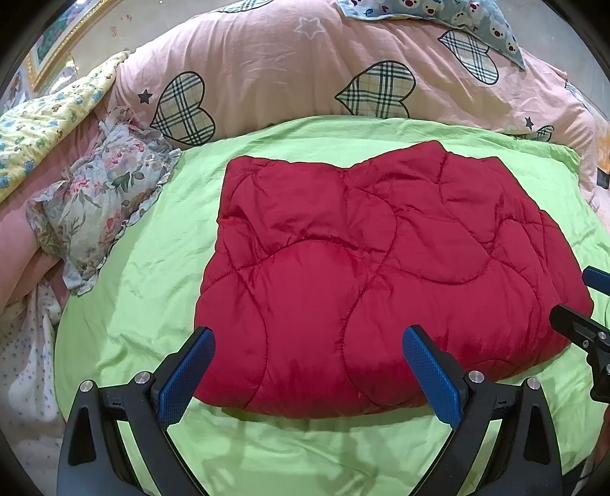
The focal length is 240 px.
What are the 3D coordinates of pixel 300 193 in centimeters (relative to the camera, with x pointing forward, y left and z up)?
(25.4, 0.5, 6.5)

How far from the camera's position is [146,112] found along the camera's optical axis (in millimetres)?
436

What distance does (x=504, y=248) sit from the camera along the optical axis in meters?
0.177

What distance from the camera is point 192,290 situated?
333mm

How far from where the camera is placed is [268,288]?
0.202 metres

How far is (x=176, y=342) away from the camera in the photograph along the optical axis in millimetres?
284

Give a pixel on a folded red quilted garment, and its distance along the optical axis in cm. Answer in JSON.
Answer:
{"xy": [381, 267], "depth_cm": 19.5}

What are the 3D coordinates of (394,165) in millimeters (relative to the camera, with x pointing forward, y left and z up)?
(271, -112, 110)

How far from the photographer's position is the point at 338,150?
47.6 centimetres

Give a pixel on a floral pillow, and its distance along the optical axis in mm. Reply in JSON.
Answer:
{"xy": [103, 198], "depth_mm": 371}

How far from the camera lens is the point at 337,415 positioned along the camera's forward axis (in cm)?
17.4

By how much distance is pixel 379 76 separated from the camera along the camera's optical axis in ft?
1.383

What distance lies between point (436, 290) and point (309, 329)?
106 mm

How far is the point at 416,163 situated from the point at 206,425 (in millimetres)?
414

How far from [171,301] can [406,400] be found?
0.341 meters

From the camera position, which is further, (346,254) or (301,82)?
(301,82)

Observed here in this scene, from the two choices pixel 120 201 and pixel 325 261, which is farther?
pixel 120 201

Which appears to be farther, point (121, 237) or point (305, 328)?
point (121, 237)

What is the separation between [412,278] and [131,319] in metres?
0.414
